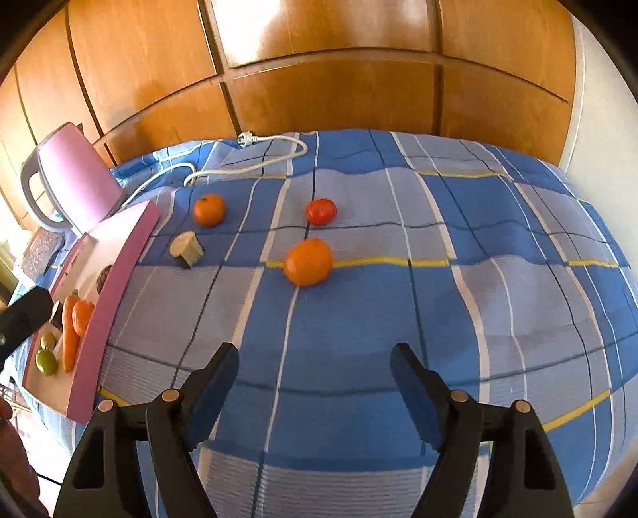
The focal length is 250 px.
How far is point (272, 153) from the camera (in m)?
0.34
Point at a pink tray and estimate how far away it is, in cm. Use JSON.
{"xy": [118, 240], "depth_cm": 28.5}
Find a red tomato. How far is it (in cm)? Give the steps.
Location: (319, 211)
Edges: (306, 214), (336, 208)
Size in the image = √((336 - 306)² + (214 - 208)²) = 31 px
Physical size ≈ 3.0 cm
Distance from the camera = focal length · physical size / size in the image = 250 · 3.0 / 31 = 24.2 cm
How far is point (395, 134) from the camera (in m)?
0.35
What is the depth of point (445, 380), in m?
0.12
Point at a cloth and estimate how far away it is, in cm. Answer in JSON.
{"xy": [470, 254], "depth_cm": 18.8}
